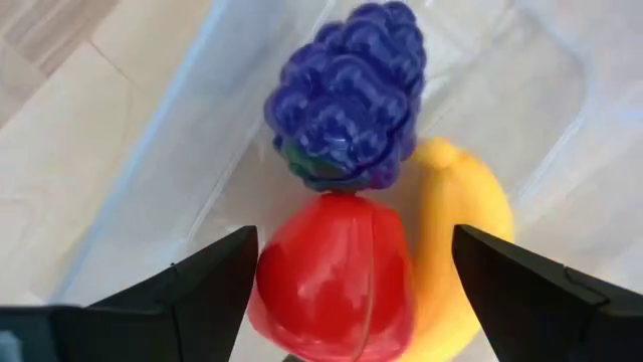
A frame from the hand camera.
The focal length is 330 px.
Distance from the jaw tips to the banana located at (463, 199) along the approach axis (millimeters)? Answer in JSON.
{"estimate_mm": 9}

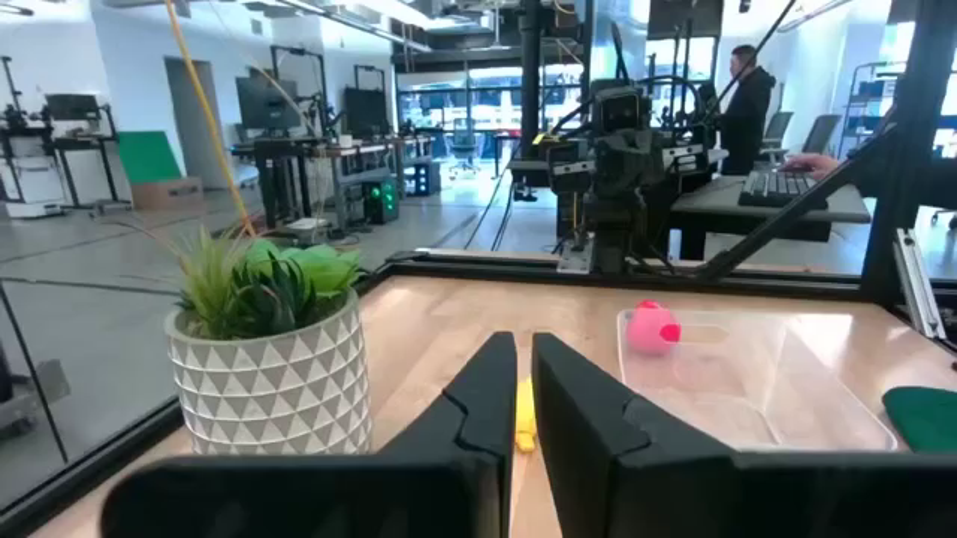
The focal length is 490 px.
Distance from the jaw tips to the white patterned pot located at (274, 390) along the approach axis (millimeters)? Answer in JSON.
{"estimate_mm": 163}

